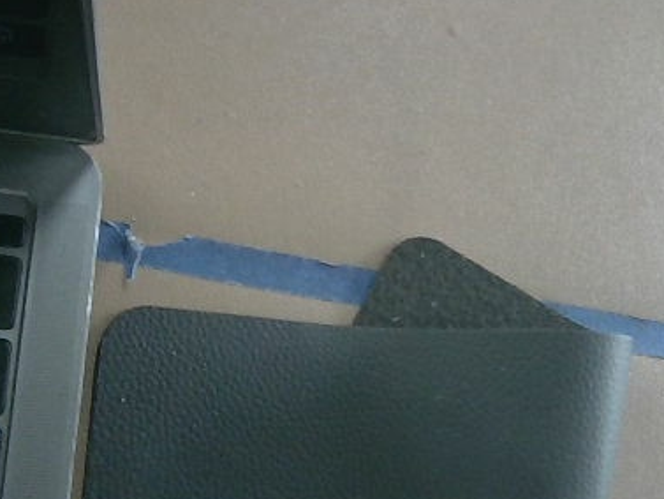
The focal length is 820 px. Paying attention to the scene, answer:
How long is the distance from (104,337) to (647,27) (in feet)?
0.587

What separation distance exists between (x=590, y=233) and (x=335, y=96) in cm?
7.9

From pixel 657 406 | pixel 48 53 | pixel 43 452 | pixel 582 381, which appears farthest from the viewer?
pixel 657 406

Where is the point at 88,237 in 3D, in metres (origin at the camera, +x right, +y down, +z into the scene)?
(-0.055, -0.003, 0.184)

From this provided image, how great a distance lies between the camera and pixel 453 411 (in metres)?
0.197

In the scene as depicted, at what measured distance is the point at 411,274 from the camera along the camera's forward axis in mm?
211

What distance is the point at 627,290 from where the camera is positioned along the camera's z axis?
0.227 meters

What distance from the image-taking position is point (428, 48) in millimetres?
228

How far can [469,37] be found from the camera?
23.2 centimetres

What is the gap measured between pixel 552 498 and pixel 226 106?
0.124m

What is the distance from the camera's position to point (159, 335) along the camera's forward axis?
0.190 m

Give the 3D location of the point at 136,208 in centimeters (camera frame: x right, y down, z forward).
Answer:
(-4.7, -1.0, 19.7)

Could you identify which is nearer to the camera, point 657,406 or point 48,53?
point 48,53

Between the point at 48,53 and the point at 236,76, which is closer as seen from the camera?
the point at 48,53

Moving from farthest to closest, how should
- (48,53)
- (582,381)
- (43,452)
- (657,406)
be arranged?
(657,406)
(582,381)
(43,452)
(48,53)

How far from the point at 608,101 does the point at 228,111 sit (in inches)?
4.29

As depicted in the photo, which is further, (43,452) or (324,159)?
(324,159)

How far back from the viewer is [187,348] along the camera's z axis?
19.1 cm

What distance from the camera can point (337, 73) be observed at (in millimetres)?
219

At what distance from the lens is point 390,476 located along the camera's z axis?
0.193 meters

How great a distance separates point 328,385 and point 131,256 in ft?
0.186

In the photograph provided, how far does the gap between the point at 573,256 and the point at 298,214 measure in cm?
7.6

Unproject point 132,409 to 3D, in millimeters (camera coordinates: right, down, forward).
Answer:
(-46, 37, 184)
